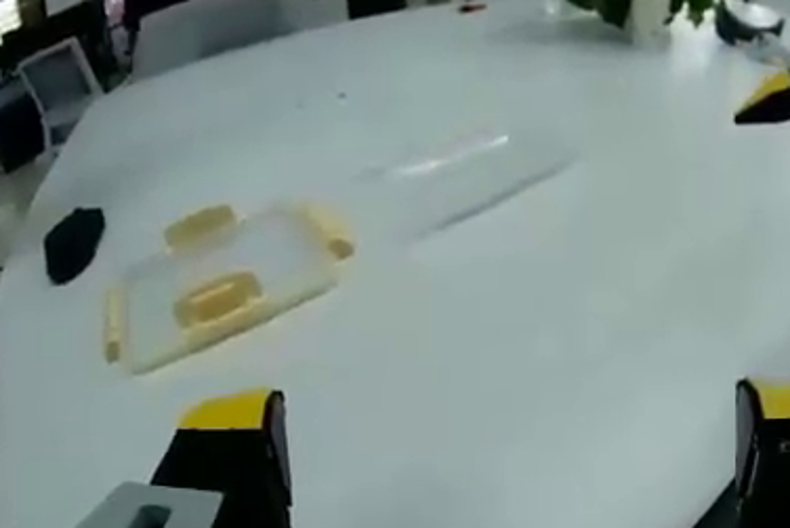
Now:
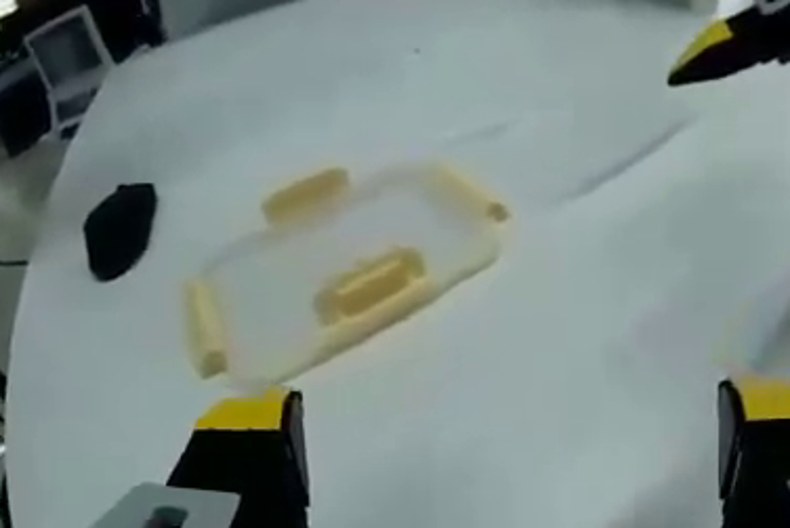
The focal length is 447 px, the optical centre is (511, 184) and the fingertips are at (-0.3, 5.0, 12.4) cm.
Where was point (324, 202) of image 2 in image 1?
[214, 232]
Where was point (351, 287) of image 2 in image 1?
[199, 299]
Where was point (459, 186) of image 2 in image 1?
[314, 224]
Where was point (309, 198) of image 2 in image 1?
[203, 228]
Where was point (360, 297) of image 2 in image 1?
[208, 308]
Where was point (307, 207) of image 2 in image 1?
[201, 234]
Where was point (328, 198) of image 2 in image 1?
[218, 228]
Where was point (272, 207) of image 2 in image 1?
[171, 234]
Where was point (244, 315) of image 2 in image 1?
[141, 316]
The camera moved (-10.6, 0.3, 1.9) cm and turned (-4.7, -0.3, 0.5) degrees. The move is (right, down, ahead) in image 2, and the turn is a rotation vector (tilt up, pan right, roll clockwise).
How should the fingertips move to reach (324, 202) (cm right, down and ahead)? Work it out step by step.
Match in image 1: (214, 232)
Lens distortion: too large to triangulate
Depth ~ 27.5 cm
Right of the camera ~ -12.3 cm
Down from the camera ~ 1.2 cm
Offset = (right, down, depth) - fingertips = (-12.3, 1.2, 27.5) - (-0.3, 5.0, 12.4) = (-12.0, -3.8, 15.1) cm
Is that point where the fingertips would close? no
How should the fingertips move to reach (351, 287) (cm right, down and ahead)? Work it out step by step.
Match in image 1: (199, 299)
Lens distortion: too large to triangulate
Depth ~ 19.3 cm
Right of the camera ~ -7.4 cm
Down from the camera ~ 4.7 cm
Offset = (right, down, depth) - fingertips = (-7.4, 4.7, 19.3) - (-0.3, 5.0, 12.4) = (-7.1, -0.3, 6.9) cm
Is that point where the fingertips would close? no
